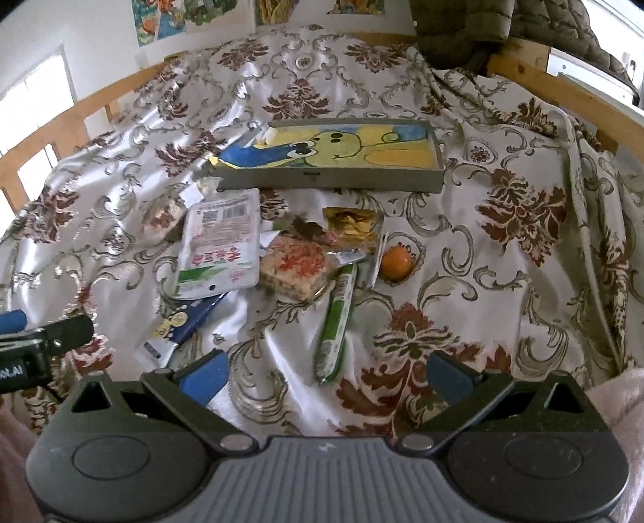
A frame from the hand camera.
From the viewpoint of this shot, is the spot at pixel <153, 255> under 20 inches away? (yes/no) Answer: Yes.
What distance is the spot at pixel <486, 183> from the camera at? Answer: 16.5 inches.
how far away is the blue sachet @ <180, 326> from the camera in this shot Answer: 10.5 inches.
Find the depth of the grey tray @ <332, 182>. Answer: 17.0 inches.
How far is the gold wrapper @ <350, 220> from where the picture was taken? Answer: 15.4 inches.
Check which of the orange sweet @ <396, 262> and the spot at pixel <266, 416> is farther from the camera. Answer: The orange sweet @ <396, 262>.
